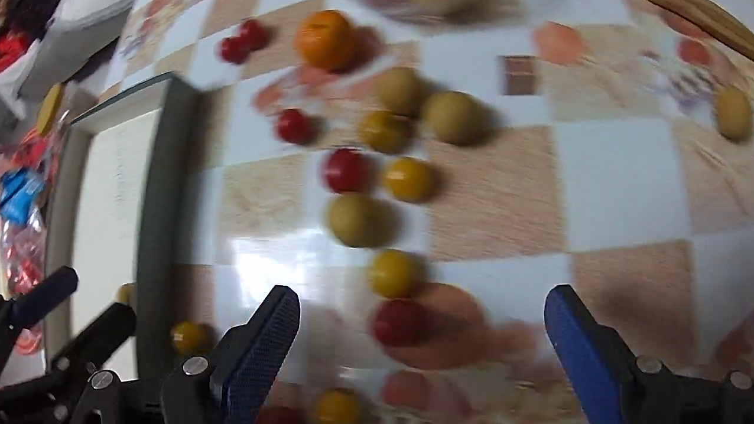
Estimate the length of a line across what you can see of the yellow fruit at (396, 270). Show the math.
True span: about 2.1 cm
Endpoints: (396, 250), (396, 297)
Span in pixels = 297 - 250 = 47 px
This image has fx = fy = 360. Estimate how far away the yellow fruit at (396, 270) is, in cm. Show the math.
Depth = focal length * true span / span in pixels = 360 * 2.1 / 47 = 16.1 cm
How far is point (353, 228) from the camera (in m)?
0.159
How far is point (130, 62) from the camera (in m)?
0.287
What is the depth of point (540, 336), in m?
0.147
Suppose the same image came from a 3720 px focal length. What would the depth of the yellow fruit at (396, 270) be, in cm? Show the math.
Depth = focal length * true span / span in pixels = 3720 * 2.1 / 47 = 166.2 cm
